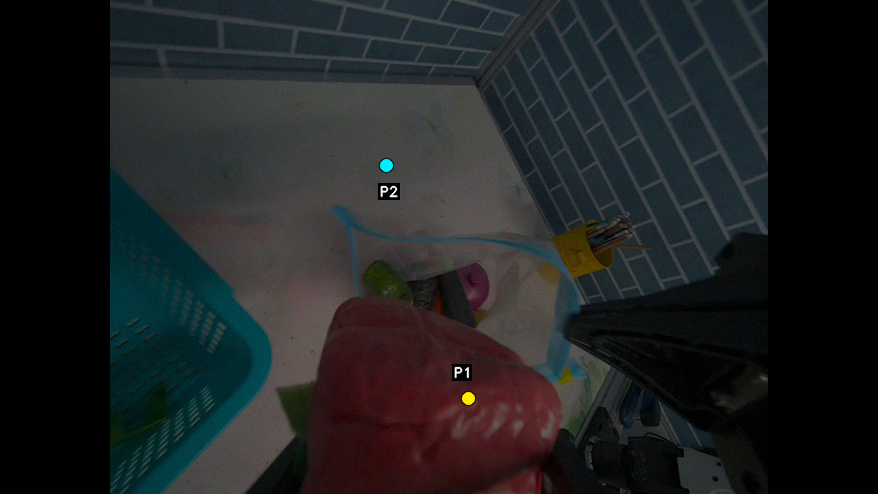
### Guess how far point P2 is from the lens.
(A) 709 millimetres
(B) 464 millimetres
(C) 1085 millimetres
(B) 464 millimetres

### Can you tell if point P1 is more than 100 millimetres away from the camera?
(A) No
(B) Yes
(A) No

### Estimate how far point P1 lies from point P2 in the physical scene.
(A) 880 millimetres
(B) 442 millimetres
(B) 442 millimetres

